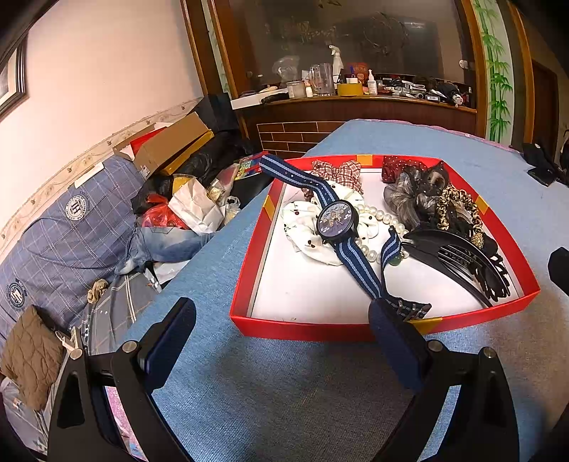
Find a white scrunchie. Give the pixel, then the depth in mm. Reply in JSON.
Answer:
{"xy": [313, 231], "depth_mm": 195}

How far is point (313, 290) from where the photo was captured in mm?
171

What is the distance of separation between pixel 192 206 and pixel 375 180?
657mm

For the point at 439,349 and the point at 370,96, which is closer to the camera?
the point at 439,349

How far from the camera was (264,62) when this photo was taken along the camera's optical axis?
38.64 inches

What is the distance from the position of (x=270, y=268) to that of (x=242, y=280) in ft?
0.14

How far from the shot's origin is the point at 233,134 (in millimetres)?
1116

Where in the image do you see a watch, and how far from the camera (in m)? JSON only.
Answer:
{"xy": [337, 221], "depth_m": 0.186}

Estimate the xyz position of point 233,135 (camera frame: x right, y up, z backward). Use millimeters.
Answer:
(-278, 575, -1111)

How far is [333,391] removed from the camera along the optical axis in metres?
0.11

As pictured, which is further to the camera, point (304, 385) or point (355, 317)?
point (355, 317)

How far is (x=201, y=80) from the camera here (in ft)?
3.50

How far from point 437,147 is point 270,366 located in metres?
0.54

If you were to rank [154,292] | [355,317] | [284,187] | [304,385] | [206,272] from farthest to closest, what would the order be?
1. [154,292]
2. [284,187]
3. [206,272]
4. [355,317]
5. [304,385]

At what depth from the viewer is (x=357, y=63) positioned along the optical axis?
2.423 feet

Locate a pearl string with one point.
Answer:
(377, 217)

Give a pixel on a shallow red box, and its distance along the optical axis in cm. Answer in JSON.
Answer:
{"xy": [346, 332], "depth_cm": 12.3}

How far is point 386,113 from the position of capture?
26.83 inches

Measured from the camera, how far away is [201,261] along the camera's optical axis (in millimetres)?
230

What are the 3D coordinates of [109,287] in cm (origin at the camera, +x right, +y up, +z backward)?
(-77.2, -21.9, -72.8)

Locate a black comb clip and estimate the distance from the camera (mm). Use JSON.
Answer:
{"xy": [462, 263], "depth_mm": 135}

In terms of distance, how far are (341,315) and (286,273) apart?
0.06 metres
